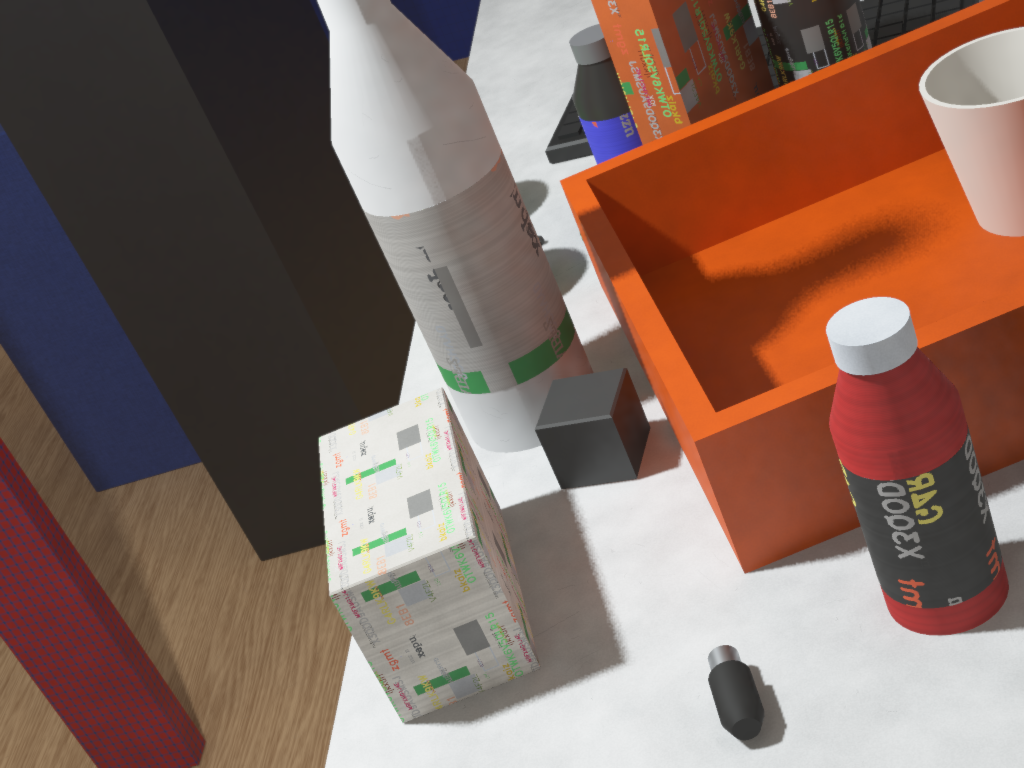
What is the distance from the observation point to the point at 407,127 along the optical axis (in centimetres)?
71.3

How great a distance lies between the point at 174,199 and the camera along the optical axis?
2.165m

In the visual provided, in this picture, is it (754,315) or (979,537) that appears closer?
(979,537)

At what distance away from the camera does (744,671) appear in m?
0.597

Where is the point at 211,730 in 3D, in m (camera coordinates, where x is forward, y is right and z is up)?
(2.218, -0.438, -0.505)

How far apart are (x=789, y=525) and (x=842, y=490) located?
0.027 metres

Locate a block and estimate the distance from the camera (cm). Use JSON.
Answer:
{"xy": [593, 429], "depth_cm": 73.8}

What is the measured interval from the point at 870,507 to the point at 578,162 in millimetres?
562

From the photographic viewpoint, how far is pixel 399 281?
777mm

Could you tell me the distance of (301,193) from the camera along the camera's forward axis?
2.374m

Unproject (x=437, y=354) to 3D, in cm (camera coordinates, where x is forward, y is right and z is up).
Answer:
(79.4, -3.9, 1.5)

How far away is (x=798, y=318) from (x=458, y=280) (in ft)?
0.620

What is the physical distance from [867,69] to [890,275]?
13.5 centimetres

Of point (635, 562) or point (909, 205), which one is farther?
point (909, 205)

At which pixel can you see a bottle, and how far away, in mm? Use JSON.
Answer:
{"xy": [912, 474], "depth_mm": 552}

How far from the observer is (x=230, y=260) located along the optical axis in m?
2.215

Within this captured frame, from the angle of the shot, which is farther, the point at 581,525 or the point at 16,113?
the point at 16,113

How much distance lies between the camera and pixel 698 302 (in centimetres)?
86.2

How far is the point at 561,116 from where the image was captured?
1168mm
